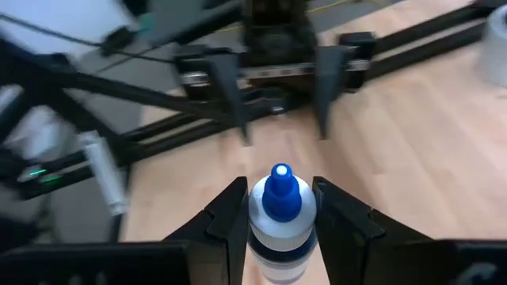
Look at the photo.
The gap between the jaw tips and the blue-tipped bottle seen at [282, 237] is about 2.4 cm.
